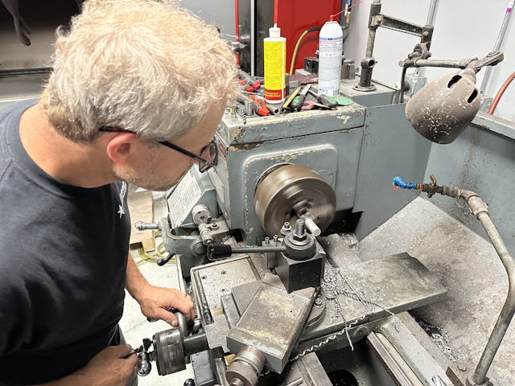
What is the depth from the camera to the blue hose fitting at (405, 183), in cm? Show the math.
Edge pixels: (392, 180), (418, 188)
Real span parallel to the image plane ≈ 7.3 cm
Span in pixels = sqrt((418 - 392)^2 + (188 - 180)^2) = 27 px
Focal length ≈ 360 px
Distance = focal length * real span / span in pixels = 360 * 7.3 / 27 = 97.3 cm
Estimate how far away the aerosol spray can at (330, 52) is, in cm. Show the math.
Edge pixels: (332, 18), (328, 96)
Real span parallel to the image plane ≈ 25.9 cm
Span in pixels = sqrt((332 - 328)^2 + (96 - 18)^2) = 78 px
Distance = focal length * real span / span in pixels = 360 * 25.9 / 78 = 119.5 cm
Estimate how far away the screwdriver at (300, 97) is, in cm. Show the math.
Edge pixels: (309, 84), (293, 111)
Real span parallel to the image plane ≈ 10.1 cm
Span in pixels = sqrt((309 - 293)^2 + (111 - 84)^2) = 31 px
Distance = focal length * real span / span in pixels = 360 * 10.1 / 31 = 117.3 cm
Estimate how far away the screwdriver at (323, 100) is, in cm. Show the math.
Edge pixels: (308, 92), (337, 106)
Real span parallel to the image plane ≈ 10.6 cm
Span in pixels = sqrt((337 - 308)^2 + (106 - 92)^2) = 32 px
Distance = focal length * real span / span in pixels = 360 * 10.6 / 32 = 119.2 cm
